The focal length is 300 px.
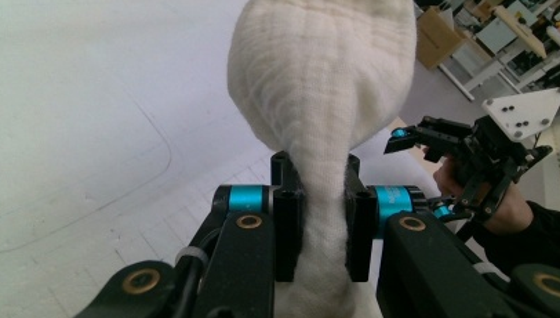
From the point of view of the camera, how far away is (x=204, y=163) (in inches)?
10.88

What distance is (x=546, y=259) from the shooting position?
0.35 m

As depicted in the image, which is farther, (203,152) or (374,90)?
(203,152)

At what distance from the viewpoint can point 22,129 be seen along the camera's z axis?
0.705ft

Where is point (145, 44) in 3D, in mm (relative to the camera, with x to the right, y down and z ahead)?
(-143, -121, 319)

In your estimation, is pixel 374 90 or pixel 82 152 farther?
pixel 82 152

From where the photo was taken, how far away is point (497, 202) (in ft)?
1.00

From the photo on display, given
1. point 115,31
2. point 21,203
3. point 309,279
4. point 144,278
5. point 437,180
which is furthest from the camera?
point 437,180

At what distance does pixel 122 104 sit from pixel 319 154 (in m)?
0.24

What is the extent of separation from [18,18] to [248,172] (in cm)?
24.0

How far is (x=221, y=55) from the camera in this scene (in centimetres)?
37.3

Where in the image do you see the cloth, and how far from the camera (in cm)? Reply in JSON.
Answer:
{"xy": [322, 83], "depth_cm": 9.5}

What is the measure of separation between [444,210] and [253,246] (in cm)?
30.5

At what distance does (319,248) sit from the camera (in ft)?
0.28

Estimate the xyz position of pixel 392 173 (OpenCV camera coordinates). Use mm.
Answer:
(160, 21, 424)

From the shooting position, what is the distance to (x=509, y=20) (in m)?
2.54

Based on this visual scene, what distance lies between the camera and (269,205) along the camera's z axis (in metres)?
0.08

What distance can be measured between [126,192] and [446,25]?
3073 mm
